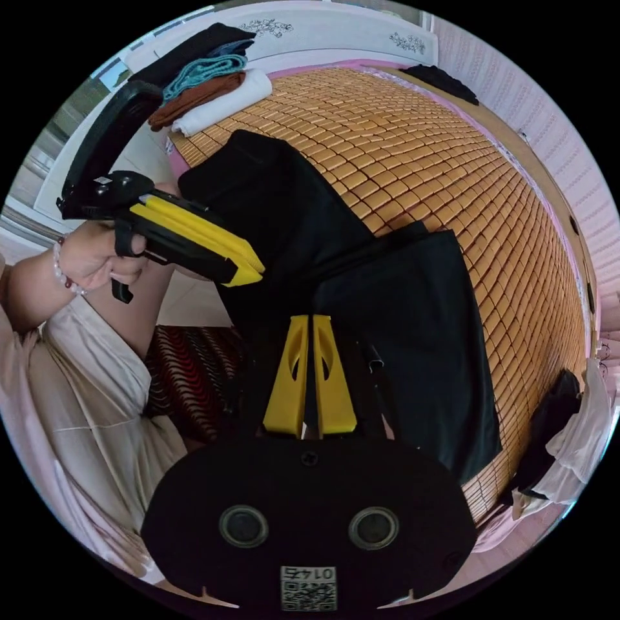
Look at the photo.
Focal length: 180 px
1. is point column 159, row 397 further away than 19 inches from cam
Nope.
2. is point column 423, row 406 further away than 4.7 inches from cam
Yep.
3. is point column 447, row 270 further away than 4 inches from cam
Yep.
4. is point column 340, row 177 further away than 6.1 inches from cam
Yep.
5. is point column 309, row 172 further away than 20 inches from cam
Nope.
